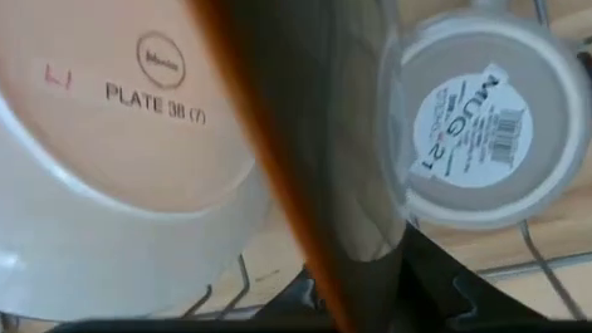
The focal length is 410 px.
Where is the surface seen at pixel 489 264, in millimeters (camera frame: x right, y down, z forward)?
(144, 73, 289)

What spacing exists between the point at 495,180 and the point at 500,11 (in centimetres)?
6.3

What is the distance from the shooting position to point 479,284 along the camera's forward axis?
0.064 meters

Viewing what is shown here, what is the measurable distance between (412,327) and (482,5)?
15.1cm

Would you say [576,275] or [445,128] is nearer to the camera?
[445,128]

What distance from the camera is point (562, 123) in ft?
0.455

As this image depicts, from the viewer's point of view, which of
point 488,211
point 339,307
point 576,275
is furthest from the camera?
point 576,275

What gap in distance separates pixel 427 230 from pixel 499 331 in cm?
27.3

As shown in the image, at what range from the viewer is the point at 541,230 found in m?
0.273

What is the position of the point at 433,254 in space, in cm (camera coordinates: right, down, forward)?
(2.6, 1.7, 7.6)

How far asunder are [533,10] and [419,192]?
0.187m

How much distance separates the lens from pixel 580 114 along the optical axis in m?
0.137

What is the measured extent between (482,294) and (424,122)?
10.1 centimetres

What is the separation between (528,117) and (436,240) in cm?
17.6

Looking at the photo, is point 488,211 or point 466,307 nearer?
point 466,307

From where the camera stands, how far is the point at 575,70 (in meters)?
0.137

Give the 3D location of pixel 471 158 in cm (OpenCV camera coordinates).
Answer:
(6.7, -0.3, 14.8)

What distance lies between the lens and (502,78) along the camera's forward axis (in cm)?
14.1

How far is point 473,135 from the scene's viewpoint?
0.147 m

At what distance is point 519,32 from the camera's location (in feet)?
0.457

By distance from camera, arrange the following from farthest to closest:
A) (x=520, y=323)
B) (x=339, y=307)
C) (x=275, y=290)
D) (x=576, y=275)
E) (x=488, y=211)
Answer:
1. (x=275, y=290)
2. (x=576, y=275)
3. (x=488, y=211)
4. (x=339, y=307)
5. (x=520, y=323)

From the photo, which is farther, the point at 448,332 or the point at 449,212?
the point at 449,212

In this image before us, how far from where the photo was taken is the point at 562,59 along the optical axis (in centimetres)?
13.8
